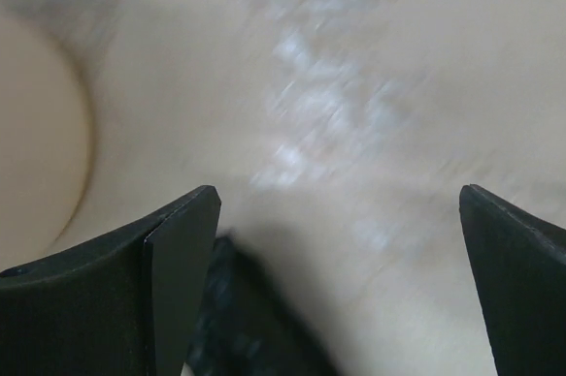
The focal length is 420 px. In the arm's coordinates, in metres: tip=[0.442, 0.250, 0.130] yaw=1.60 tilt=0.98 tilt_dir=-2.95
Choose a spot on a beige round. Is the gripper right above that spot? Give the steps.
Beige round: at (7, 121)
Going straight down, the gripper lands at: (386, 187)
Error right in the image: about -0.208 m
Error up in the image: about 0.039 m
Image right, in the arm's axes = (cos(yaw), sin(yaw)) = (cos(1.60), sin(1.60)) = (-0.029, 1.000)
Image up, in the arm's axes = (-sin(yaw), cos(yaw)) = (-1.000, -0.029)
Move = error right * image right + error up * image up = -0.208 * (-0.029, 1.000) + 0.039 * (-1.000, -0.029) = (-0.033, -0.209) m
Goal = tip + move = (0.442, 0.250) + (-0.033, -0.209) = (0.409, 0.041) m
Length of the move = sqrt((-0.033)^2 + (-0.209)^2) = 0.212 m
Lined up (within 0.02 m)? 0.212 >= 0.02, so no
